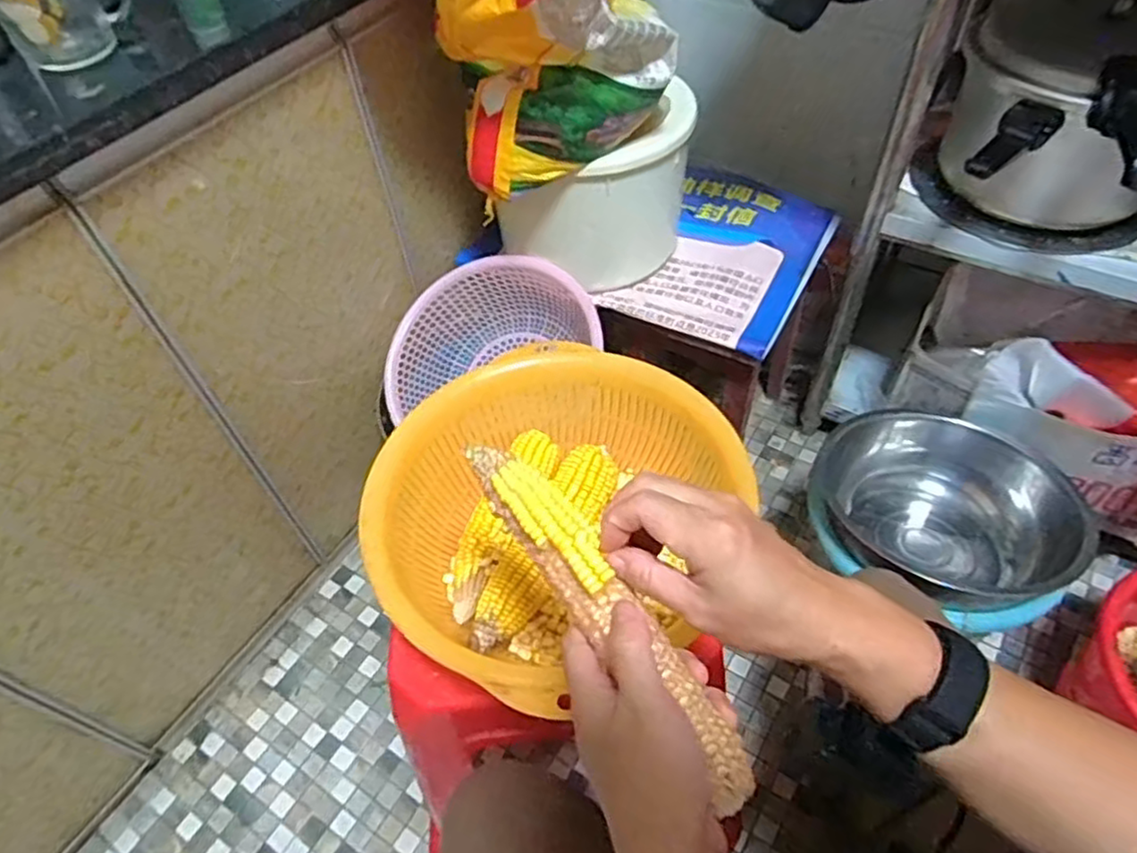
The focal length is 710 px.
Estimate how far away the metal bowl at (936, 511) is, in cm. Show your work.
Edge pixels: (821, 449), (1083, 574)
Actual size: about 36.5 cm
Apparent size = sqrt((1083 - 821)^2 + (574 - 449)^2) = 290 px
Distance = focal length * actual size / apparent size = 710 * 36.5 / 290 = 89.4 cm
